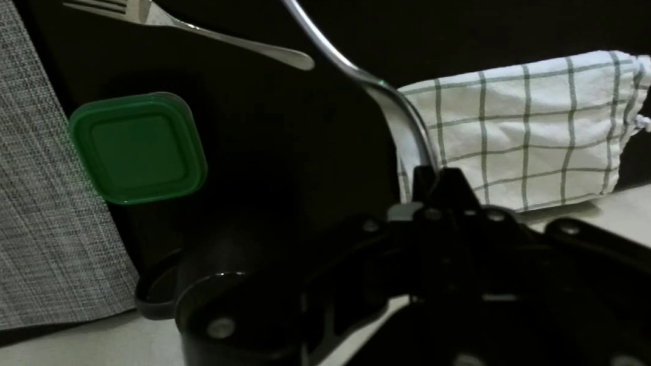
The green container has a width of 8.9cm.
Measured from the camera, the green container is 34.1cm away.
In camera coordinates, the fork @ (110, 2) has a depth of 32.4cm.
